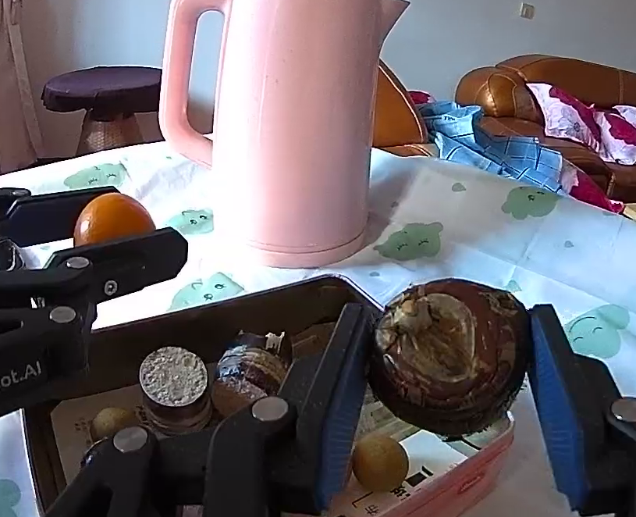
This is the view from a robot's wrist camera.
**Question:** Compute the depth of the spot at (591, 384) in camera coordinates. [cm] Just the number.
**Answer:** 7.7

**Question:** The spot at (526, 257) further away than the spot at (473, 42)?
**Answer:** No.

**Question:** Distance of the spot at (470, 154) from the lens (cm)? Just the number.
**Answer:** 124.9

**Question:** Which is nearer in depth, the spot at (627, 470) or the spot at (384, 451)?
**Answer:** spot at (627, 470)

